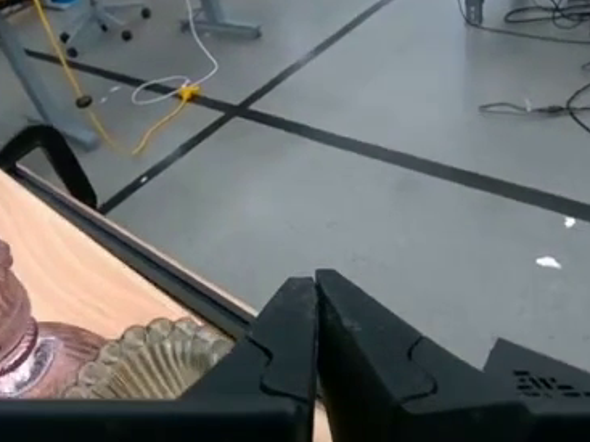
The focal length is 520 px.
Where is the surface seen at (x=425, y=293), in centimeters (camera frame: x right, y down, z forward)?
(35.2, 19.6, 143.8)

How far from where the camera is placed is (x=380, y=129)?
2.03 meters

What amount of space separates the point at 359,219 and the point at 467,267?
0.38 m

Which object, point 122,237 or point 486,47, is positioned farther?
point 486,47

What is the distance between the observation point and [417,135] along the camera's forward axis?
1.95 m

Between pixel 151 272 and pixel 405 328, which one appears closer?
pixel 405 328

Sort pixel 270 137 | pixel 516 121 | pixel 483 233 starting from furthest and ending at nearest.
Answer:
pixel 270 137, pixel 516 121, pixel 483 233

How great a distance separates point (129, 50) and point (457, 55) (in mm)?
1984

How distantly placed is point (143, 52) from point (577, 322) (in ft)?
8.94

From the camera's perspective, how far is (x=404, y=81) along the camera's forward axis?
224.1cm

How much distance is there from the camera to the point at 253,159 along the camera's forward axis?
6.703ft

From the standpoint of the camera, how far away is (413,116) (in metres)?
2.04

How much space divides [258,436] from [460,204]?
1700 mm

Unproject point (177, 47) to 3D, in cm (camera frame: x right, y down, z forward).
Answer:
(-70.8, -104.6, 303.1)

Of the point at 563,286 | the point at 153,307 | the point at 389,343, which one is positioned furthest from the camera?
the point at 563,286

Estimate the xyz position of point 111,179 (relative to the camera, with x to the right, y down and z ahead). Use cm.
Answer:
(-78.2, -17.8, 214.9)

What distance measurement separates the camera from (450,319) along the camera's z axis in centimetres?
136.0

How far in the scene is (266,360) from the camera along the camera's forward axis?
0.07m

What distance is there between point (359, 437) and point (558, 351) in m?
1.34

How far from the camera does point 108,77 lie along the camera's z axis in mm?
2930

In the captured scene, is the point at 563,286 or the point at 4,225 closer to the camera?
the point at 4,225

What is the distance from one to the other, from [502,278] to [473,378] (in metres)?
1.46

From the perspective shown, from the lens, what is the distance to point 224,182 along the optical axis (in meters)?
1.98
